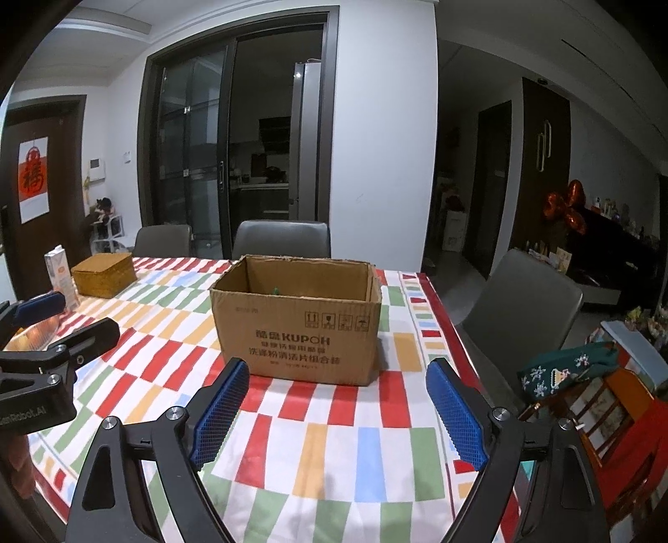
**Question:** how much further is the spot at 468,237 than the spot at 355,291 from the cam
I need it in feet.
**Answer:** Around 9 feet.

**Question:** how much further is the spot at 446,95 than the spot at 222,124 from the cam
I need it in feet.
**Answer:** Around 4 feet.

**Question:** Camera-to-spot at 402,207 range in feet?
**Answer:** Around 5 feet.

**Question:** Camera distance of the spot at 357,233 in feet?
**Answer:** Around 5 feet.

